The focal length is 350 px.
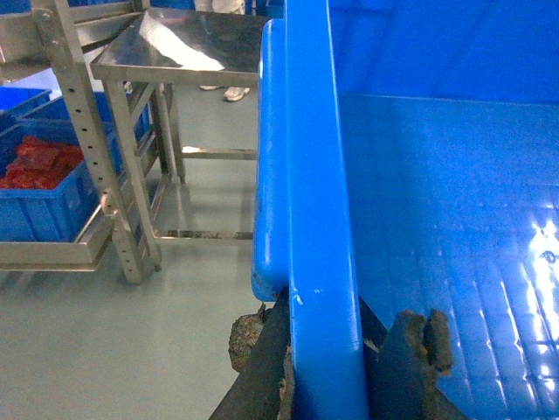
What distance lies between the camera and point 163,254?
133.6cm

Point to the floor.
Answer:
(131,350)

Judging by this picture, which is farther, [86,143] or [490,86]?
[86,143]

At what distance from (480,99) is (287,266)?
0.319m

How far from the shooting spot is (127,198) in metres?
1.036

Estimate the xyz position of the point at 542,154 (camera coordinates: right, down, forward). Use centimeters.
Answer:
(21.8, -5.6, 30.4)

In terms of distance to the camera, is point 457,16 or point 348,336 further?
point 457,16

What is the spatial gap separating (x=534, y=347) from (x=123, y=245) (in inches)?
42.80

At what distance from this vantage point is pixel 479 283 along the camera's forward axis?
0.829 feet

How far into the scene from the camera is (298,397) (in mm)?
68

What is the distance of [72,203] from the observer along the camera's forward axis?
91.8cm

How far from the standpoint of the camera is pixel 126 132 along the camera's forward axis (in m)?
0.929

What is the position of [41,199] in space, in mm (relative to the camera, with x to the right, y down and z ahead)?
(-597, -49, 860)

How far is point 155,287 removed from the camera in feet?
4.023

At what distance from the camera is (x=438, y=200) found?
0.276 m

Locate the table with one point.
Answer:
[192,48]

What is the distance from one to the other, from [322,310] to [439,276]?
20.3cm

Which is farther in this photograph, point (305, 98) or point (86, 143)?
point (86, 143)

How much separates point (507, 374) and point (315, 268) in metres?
0.219

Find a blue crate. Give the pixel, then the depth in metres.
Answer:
(39, 206), 0.871 metres
